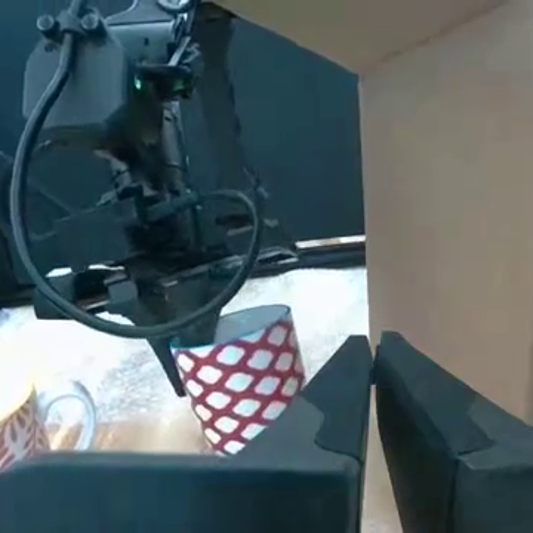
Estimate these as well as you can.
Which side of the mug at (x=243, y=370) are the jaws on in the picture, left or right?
right
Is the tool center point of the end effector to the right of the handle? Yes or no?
yes
